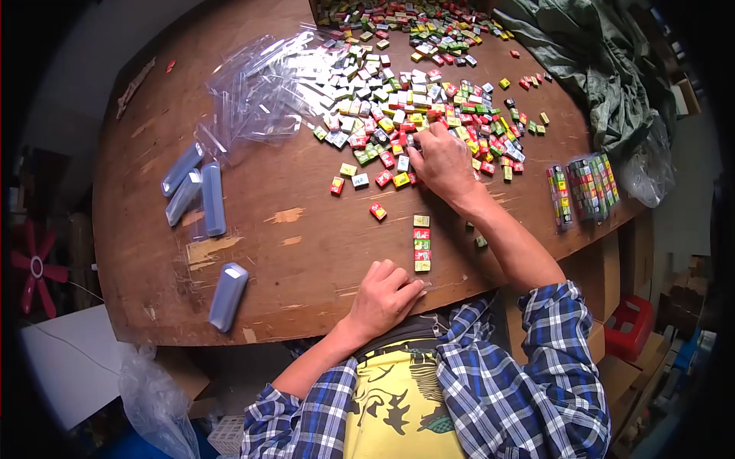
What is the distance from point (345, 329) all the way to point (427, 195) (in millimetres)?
254

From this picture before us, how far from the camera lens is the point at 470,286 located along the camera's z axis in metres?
0.384

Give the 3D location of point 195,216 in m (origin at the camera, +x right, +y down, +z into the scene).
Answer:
(-0.354, -0.033, 0.386)

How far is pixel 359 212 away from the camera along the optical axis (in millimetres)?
385

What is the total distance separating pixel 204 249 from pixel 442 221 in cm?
45.3

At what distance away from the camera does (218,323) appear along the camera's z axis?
35.9 cm

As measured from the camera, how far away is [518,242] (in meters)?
0.272

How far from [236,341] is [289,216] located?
0.282 metres

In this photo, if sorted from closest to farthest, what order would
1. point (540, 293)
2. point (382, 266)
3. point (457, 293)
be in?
point (540, 293), point (382, 266), point (457, 293)

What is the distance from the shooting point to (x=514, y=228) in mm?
277

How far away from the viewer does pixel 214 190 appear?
14.20 inches

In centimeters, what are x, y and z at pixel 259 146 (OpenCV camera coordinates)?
(-19.9, -15.7, 37.8)

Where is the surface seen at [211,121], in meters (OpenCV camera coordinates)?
(-0.342, -0.240, 0.386)

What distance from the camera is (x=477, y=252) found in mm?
382

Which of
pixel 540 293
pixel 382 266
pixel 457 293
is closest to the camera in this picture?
pixel 540 293

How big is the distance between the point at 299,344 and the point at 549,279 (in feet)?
1.544

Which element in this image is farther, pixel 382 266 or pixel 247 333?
pixel 247 333

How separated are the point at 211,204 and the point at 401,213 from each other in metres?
0.341

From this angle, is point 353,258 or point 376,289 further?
point 353,258

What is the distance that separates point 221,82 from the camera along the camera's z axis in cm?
37.1

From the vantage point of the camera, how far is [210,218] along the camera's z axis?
0.362 m

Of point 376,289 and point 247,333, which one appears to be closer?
point 376,289

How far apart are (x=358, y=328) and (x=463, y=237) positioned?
22.9 centimetres
